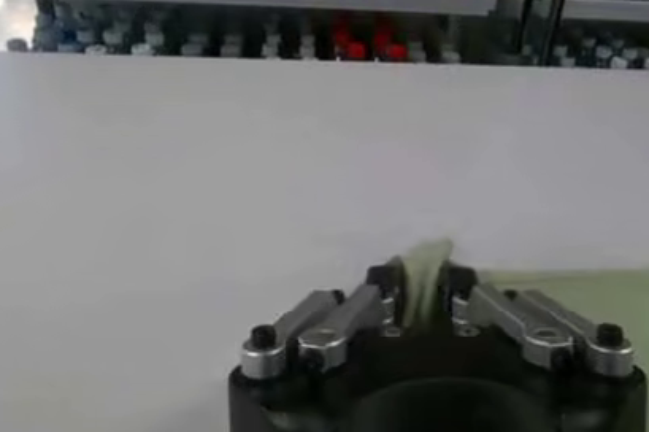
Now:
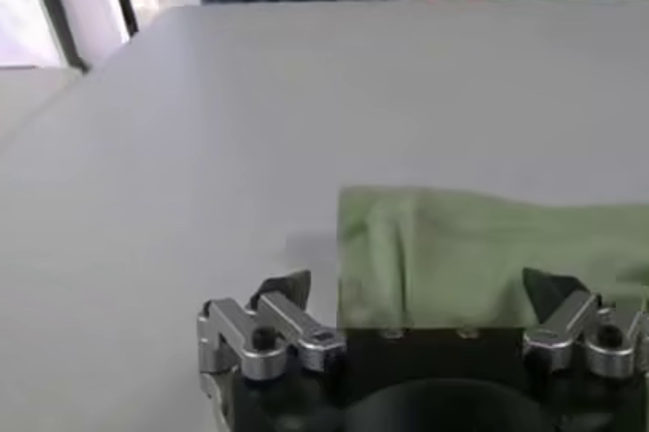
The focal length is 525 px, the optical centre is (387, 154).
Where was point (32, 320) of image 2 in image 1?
out of view
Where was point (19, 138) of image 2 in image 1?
out of view
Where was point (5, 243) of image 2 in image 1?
out of view
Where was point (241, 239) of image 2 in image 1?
out of view
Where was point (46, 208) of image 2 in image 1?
out of view
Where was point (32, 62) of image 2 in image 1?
out of view
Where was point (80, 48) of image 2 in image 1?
out of view
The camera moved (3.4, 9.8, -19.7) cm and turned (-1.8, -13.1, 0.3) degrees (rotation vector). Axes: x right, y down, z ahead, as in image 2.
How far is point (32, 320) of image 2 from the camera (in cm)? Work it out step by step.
Same point in image 1: out of view, so can't triangulate
Depth by eye ≈ 25.2 cm
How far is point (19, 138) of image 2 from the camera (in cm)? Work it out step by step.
Same point in image 1: out of view, so can't triangulate
Depth by eye ≈ 38.9 cm
